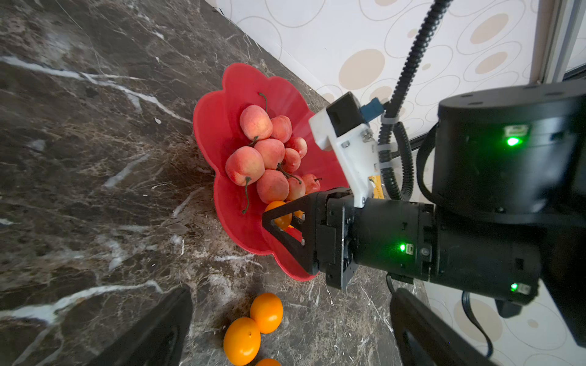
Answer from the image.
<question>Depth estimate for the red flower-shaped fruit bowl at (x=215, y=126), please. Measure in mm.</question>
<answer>~213 millimeters</answer>
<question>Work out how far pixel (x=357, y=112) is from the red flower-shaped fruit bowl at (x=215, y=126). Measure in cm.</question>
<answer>~14.0 centimeters</answer>
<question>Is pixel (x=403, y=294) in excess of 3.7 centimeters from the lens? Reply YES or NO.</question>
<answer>YES</answer>
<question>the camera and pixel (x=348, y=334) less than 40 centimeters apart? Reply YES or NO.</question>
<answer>YES</answer>
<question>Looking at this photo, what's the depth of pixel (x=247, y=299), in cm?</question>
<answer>~21.7 centimeters</answer>
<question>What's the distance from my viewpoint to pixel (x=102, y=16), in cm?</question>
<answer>~19.8 centimeters</answer>
